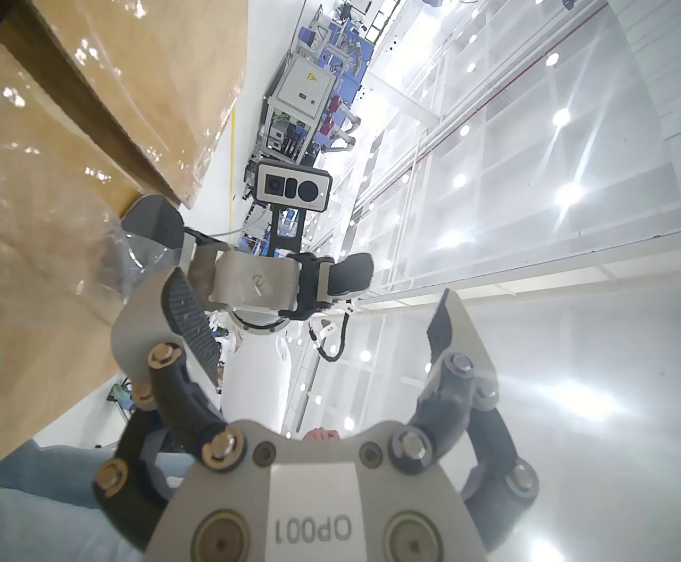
Say the depth of the electric cabinet located at (306, 88). Answer in feet. Number only.
13
Which of pixel (287, 98) and pixel (314, 39) is at the greater distance from the camera?
pixel (314, 39)
Depth to pixel (254, 71), please. Answer in feet. Number only.
9
